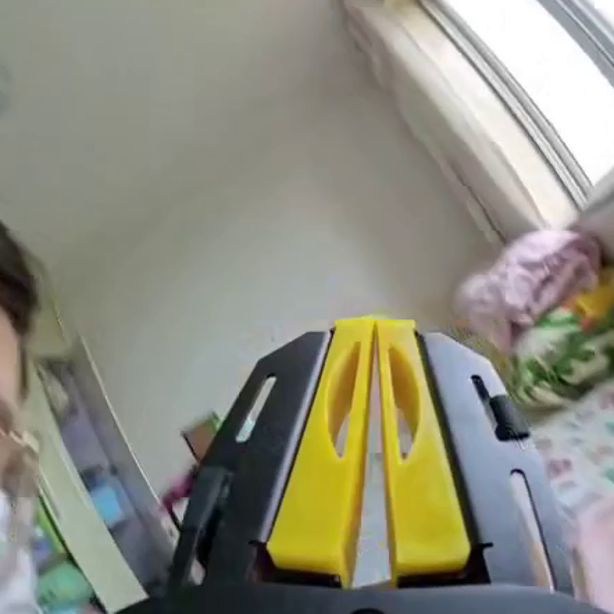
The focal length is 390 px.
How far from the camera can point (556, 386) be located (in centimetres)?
141.6

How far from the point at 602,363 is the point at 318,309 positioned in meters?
2.173

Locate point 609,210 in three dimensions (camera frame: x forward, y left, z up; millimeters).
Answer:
(1375, -1327, 460)

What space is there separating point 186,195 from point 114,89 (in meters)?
1.266

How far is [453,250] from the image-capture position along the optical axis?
9.466 ft

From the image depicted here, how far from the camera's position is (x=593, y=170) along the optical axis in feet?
5.943

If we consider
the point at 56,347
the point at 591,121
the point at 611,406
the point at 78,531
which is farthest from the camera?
the point at 56,347

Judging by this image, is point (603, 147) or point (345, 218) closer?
point (603, 147)

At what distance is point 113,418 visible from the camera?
3714 millimetres

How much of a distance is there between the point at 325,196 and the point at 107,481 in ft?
11.504

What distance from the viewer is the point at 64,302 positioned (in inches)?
153.33

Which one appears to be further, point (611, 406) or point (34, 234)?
point (34, 234)

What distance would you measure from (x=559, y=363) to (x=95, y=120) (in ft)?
10.765

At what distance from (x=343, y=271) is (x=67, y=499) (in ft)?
10.358

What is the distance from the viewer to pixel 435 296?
2.920 metres

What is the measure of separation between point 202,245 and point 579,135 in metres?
3.031

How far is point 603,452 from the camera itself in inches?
37.38

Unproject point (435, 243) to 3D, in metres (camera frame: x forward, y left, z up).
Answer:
(2.926, -0.994, 0.507)

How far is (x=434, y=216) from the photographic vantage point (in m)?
2.933

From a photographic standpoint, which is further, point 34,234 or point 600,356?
point 34,234

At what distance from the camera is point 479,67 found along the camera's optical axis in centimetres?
202.3

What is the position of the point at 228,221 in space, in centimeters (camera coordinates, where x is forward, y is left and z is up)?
(340.2, 70.1, 74.8)

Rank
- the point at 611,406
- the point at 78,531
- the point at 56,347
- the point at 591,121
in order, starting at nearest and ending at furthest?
the point at 611,406
the point at 591,121
the point at 78,531
the point at 56,347
